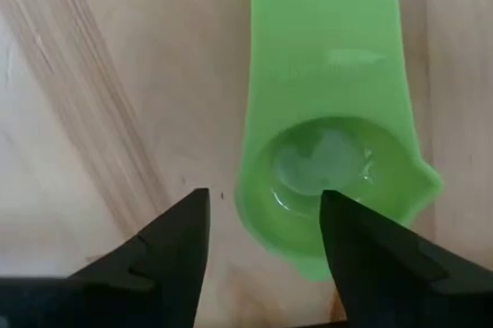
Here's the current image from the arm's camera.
### vertical offset of the green measuring cup at x=329, y=167 from the tool axis in the tool frame, in centimeters?
0.7 cm up

### Report the depth value at the green measuring cup at x=329, y=167. (Unit: centimeters)
roughly 11.3 cm

### Left or right of the claw is the green measuring cup at x=329, y=167?
right

